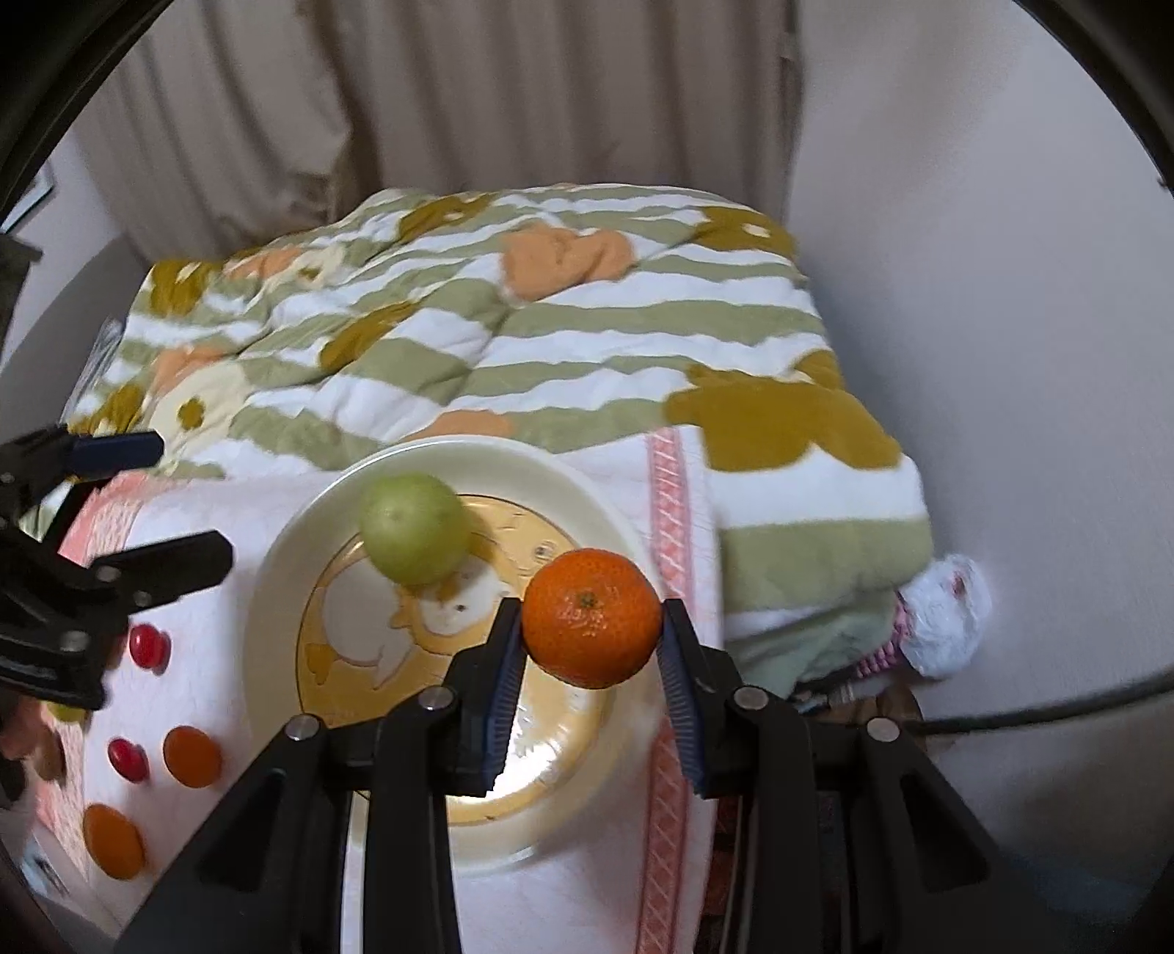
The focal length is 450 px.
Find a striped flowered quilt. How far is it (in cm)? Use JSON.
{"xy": [564, 319], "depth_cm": 62.5}
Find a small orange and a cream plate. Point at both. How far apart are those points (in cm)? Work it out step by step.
Small orange: at (588, 607), depth ≈ 10.3 cm
Cream plate: at (340, 643), depth ≈ 19.4 cm
Offset in the image plane ≈ 13.3 cm
Depth offset = 19.4 - 10.3 = 9.1 cm
Total distance = sqrt(offset in the image plane^2 + depth offset^2) = sqrt(13.3^2 + 9.1^2) = 16.1 cm
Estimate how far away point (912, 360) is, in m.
0.547
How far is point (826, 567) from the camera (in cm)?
33.2
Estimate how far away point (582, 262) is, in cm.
65.7
